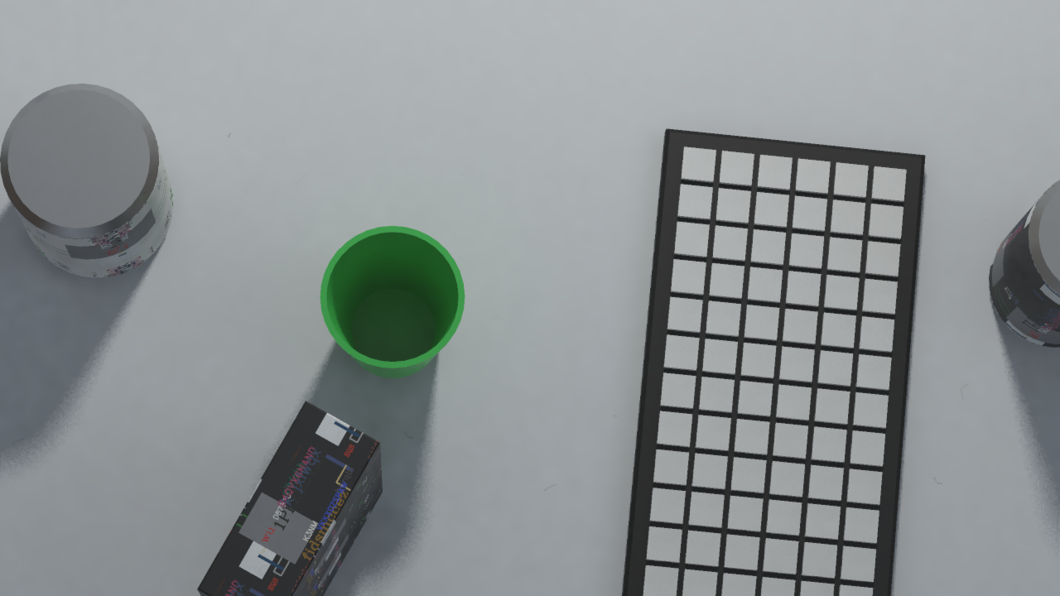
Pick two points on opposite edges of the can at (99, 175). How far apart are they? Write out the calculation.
Real span: about 7.2 cm
Edges: (16, 211), (159, 150)
Span in the image = sqrt((159 - 16)^2 + (211 - 150)^2) = 155 px
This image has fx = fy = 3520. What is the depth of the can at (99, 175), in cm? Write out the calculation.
Distance = focal length * real span / span in the image = 3520 * 7.2 / 155 = 163.5 cm
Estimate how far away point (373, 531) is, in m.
1.724
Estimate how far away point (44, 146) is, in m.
1.639
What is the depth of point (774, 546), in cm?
171.2
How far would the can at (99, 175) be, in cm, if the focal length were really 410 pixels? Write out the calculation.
Distance = focal length * real span / span in the image = 410 * 7.2 / 155 = 19.0 cm
